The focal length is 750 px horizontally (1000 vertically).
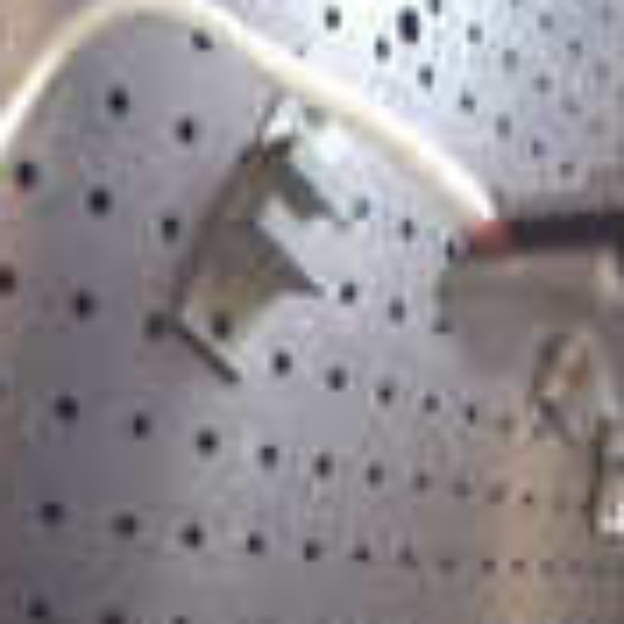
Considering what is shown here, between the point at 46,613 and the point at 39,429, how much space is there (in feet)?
0.16

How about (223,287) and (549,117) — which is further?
(549,117)

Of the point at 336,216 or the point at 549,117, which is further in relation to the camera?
the point at 549,117

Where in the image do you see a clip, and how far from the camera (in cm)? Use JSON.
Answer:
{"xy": [273, 237], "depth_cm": 22.9}

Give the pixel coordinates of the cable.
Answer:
(209,17)

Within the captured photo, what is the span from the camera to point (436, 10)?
308 millimetres

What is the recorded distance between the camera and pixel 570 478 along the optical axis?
36.5 cm

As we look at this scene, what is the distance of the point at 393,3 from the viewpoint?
0.955 feet

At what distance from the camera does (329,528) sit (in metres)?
0.28

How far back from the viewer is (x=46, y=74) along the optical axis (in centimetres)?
20.4

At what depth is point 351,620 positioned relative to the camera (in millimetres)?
287

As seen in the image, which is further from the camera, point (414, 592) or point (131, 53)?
point (414, 592)

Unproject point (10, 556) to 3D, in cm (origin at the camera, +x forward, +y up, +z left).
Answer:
(21.3, -5.7, 9.3)

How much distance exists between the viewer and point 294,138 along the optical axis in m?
0.23

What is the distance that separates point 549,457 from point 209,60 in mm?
222

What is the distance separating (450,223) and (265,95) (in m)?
0.10

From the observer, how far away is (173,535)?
0.24 metres

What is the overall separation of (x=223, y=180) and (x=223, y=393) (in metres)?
0.06

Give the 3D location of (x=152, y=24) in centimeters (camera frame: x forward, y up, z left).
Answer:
(23.5, 7.1, 5.3)
